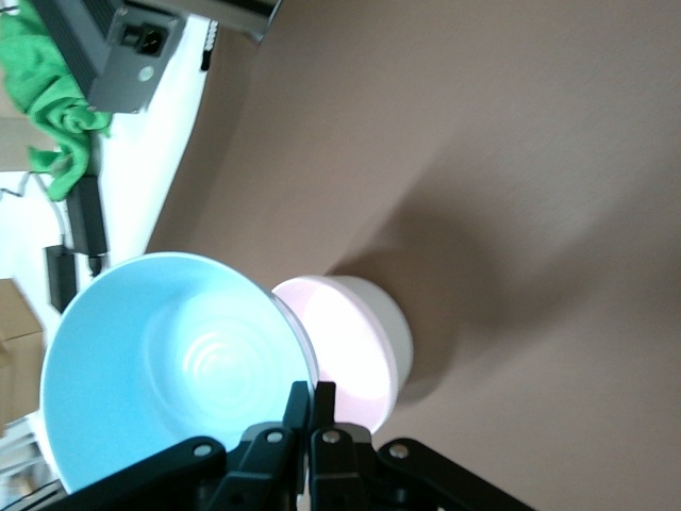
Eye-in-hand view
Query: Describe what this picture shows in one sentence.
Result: A black gripper is at a light blue bowl and a smaller pale pink and white cup or bowl, above a plain brownish surface.
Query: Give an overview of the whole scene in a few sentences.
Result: A light blue bowl and a smaller pale pinkish-white container sit near the tips of a black gripper, with a soft shadow falling across a plain brownish surface. On the left are a bright white area with a crumpled green cloth, a dark device with a socket, black adapters with cables, and part of a brown cardboard box.
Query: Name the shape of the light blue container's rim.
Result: Round
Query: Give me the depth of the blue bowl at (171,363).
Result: about 19.5 centimeters
